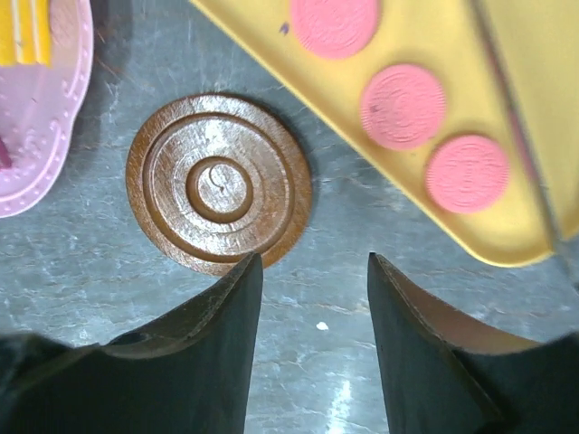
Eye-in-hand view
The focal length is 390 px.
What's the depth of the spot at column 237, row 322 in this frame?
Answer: about 105 millimetres
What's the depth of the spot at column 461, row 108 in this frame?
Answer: about 203 millimetres
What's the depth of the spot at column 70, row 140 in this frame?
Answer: about 223 millimetres
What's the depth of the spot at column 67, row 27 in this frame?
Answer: about 211 millimetres
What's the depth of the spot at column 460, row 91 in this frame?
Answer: about 200 millimetres
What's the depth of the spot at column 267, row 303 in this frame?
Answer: about 263 millimetres
